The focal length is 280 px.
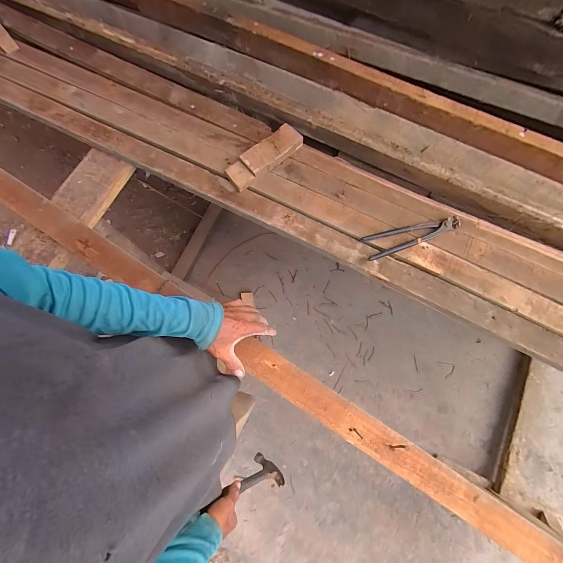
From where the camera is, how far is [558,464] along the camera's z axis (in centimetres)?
123.9

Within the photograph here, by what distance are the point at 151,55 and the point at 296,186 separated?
0.509 meters

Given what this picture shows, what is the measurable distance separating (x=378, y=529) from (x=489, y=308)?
45.02 inches

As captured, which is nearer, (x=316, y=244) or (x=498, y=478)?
(x=316, y=244)

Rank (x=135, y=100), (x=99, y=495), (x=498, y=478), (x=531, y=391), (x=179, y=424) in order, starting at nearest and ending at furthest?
1. (x=99, y=495)
2. (x=179, y=424)
3. (x=135, y=100)
4. (x=498, y=478)
5. (x=531, y=391)

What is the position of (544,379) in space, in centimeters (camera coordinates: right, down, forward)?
(118.5, 44.3, 126.7)

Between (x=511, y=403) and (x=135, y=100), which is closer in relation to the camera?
(x=135, y=100)

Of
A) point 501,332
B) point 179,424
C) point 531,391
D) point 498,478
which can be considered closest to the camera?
point 179,424

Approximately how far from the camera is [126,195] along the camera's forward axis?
151.7 cm

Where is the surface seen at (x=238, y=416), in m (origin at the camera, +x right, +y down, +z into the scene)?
(-0.104, 0.327, 0.682)

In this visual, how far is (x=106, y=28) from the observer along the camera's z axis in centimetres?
73.3

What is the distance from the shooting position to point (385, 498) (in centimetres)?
122.2

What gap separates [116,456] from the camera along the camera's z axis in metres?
0.235

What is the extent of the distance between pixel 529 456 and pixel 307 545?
104.0 cm

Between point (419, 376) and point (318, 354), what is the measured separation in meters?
0.482

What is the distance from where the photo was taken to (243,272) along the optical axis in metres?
1.409

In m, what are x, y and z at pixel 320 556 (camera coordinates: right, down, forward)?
(0.159, 1.123, 1.144)

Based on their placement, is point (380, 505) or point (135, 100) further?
point (380, 505)

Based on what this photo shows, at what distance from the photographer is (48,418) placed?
0.649ft

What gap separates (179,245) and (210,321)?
110.8 cm

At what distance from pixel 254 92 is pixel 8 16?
0.812 metres

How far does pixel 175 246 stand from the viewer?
147.3 centimetres

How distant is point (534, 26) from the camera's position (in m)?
0.660
